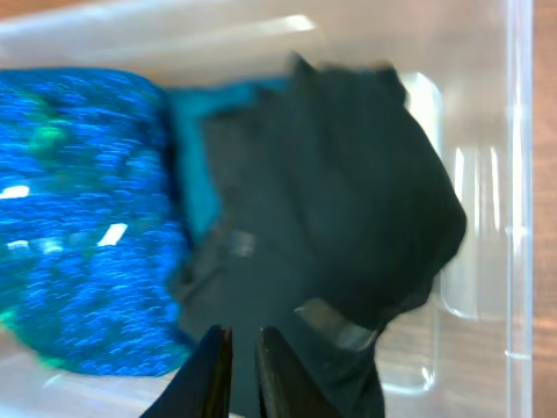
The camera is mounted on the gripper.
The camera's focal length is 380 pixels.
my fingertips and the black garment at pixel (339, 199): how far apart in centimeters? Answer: The black garment at pixel (339, 199) lies roughly 11.3cm from the fingertips.
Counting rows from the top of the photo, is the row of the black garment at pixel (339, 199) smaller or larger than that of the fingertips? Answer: The row number is smaller for the black garment at pixel (339, 199).
